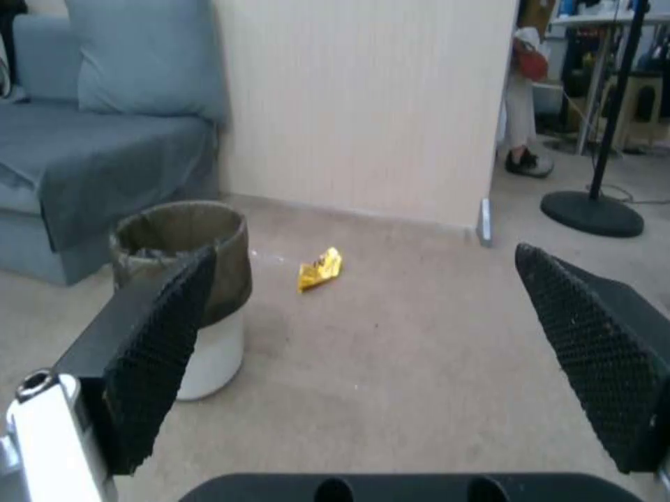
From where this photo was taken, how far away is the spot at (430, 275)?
1.133 metres

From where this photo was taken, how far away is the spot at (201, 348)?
0.660 metres

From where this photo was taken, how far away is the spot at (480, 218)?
1.366 metres

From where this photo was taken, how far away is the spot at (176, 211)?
0.769 metres

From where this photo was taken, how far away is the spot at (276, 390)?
0.736 metres

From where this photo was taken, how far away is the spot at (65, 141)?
1.028 metres

